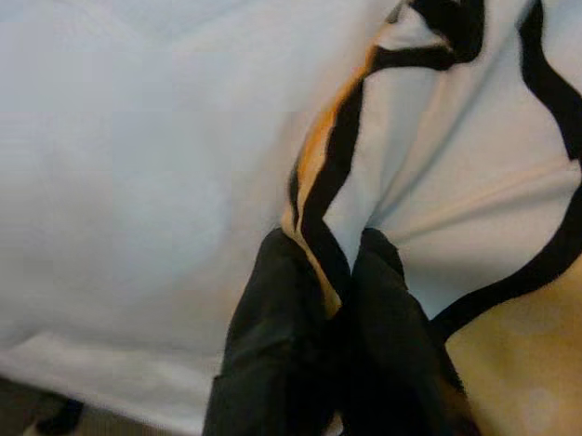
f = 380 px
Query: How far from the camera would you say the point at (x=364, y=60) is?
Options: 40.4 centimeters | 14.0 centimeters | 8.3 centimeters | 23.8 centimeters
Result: 8.3 centimeters
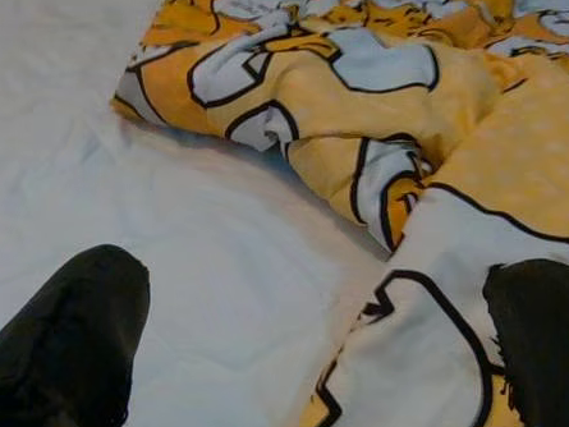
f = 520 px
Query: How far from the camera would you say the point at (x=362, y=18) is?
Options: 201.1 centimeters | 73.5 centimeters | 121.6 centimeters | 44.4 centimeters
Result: 73.5 centimeters
